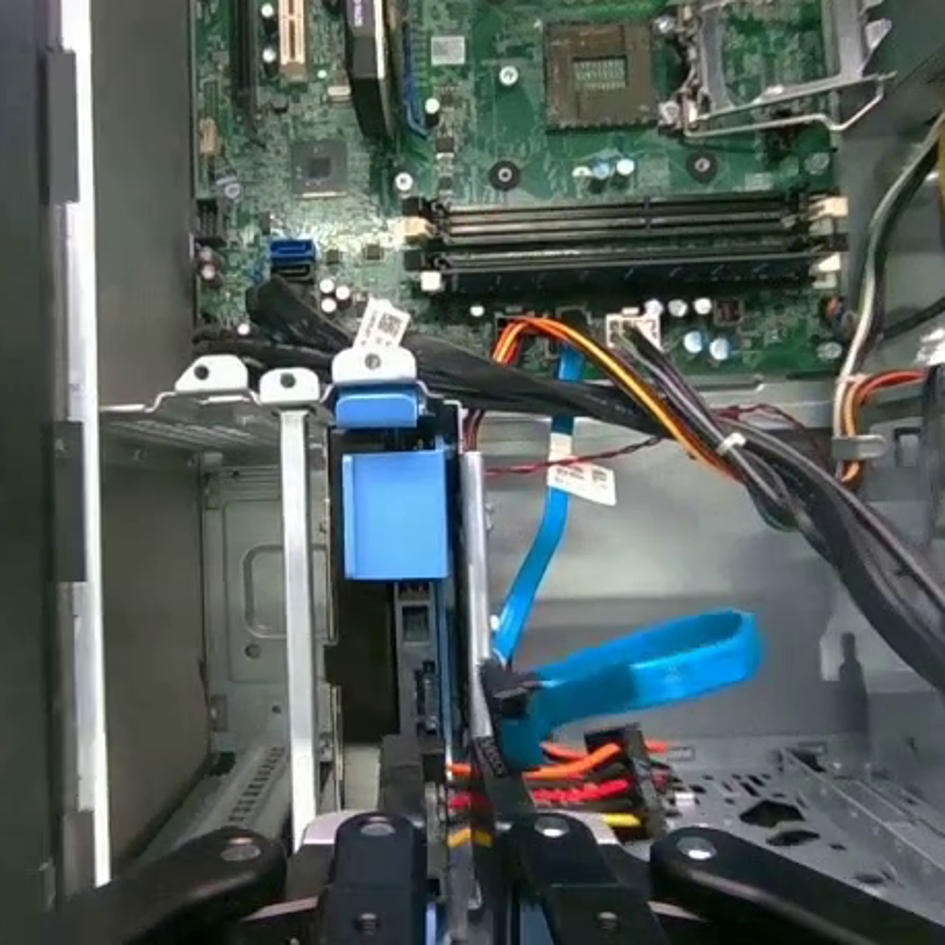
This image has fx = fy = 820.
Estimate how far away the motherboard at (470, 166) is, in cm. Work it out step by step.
Actual size ≈ 24.2 cm
Opposite edges: (197, 166), (832, 166)
Apparent size = 832 - 197 = 635 px
Distance = focal length × actual size / apparent size = 820 × 24.2 / 635 = 31.3 cm
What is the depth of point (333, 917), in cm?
8.9
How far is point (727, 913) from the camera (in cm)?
10.1
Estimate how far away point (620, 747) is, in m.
0.181
